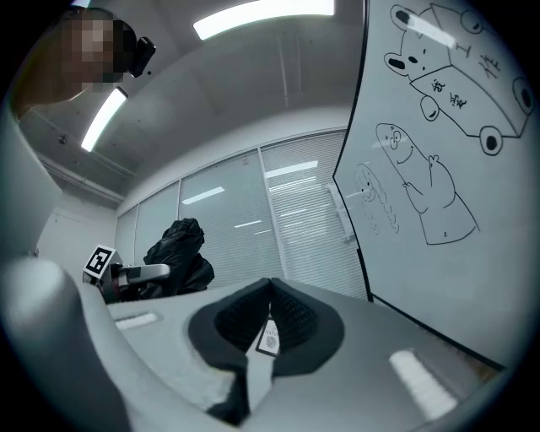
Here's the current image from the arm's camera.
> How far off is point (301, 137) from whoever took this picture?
1.33 m
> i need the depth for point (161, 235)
1.34 m
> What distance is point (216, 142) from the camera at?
1.61 m
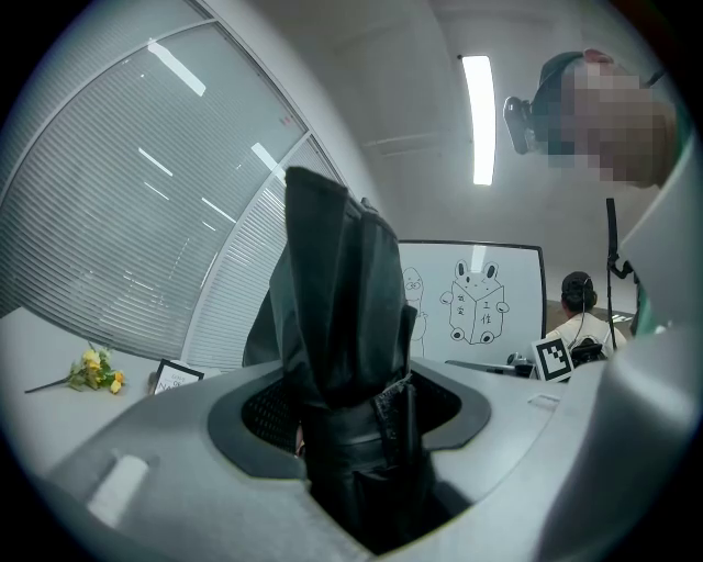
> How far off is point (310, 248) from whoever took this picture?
0.06 m
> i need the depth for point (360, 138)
1.61 m
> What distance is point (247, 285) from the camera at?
0.86 m
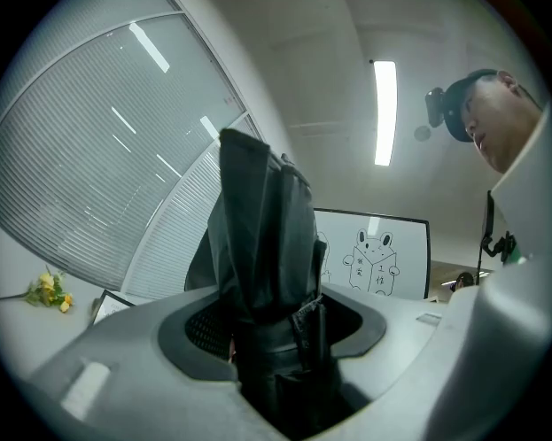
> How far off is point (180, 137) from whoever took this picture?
0.66 m
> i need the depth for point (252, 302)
0.07 m
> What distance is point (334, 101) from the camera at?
1.36 m
